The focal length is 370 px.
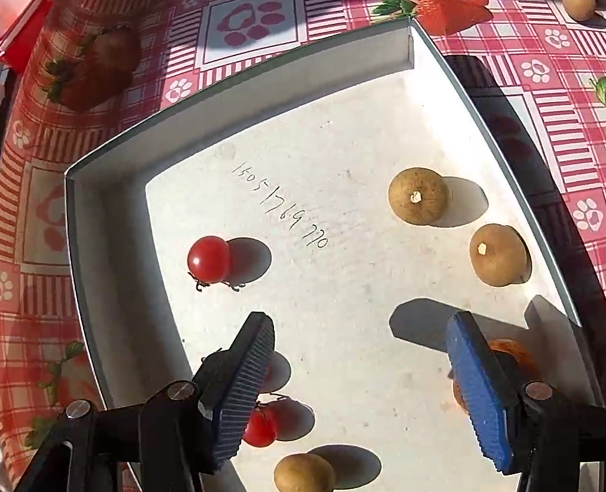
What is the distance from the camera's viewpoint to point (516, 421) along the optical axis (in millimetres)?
63

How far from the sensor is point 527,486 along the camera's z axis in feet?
0.150

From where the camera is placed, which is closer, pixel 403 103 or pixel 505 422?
pixel 505 422

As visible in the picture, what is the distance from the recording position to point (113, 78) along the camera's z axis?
8.92 inches

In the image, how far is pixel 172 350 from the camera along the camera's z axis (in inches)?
7.02

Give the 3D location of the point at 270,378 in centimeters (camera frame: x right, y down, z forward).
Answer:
(-1.7, 6.2, 16.6)

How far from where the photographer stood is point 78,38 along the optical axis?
22.0 centimetres

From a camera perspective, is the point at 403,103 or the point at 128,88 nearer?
the point at 403,103

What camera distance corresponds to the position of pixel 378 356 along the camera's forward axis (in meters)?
0.159

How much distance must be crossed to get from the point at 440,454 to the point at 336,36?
0.675 ft

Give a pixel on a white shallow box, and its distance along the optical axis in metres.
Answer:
(249, 103), 0.184 metres

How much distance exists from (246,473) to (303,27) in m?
0.259

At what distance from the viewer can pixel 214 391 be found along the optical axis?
0.080 metres

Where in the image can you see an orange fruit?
[513,349]

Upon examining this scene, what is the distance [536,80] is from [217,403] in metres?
0.224

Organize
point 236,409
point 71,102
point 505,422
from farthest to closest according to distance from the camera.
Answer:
point 71,102, point 236,409, point 505,422

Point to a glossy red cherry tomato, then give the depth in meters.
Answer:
[209,258], 0.164 meters

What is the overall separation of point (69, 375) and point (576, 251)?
29.0cm

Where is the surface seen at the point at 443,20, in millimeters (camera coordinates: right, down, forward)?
(83, -141, 187)

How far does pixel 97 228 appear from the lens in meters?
0.192
